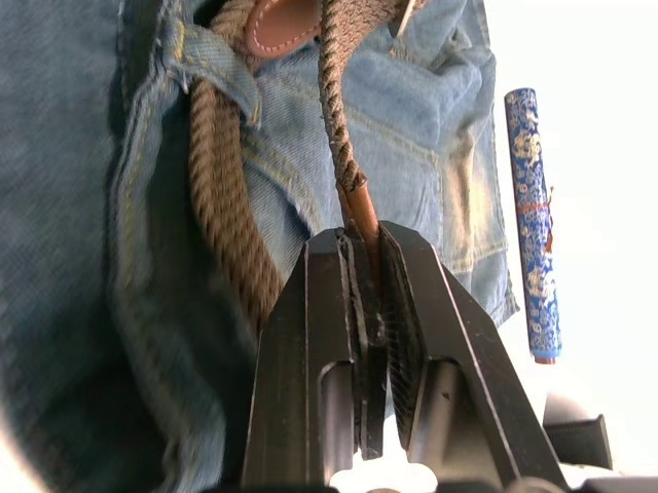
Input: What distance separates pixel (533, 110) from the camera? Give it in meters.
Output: Around 0.585 meters.
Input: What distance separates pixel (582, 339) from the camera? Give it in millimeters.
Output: Around 714 millimeters.
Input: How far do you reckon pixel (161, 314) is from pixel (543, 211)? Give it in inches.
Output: Around 23.5 inches.
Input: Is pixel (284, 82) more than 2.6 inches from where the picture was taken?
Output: Yes.
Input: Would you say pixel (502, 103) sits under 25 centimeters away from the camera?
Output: No.
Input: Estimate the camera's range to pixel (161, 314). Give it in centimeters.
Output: Around 9.6 centimeters.
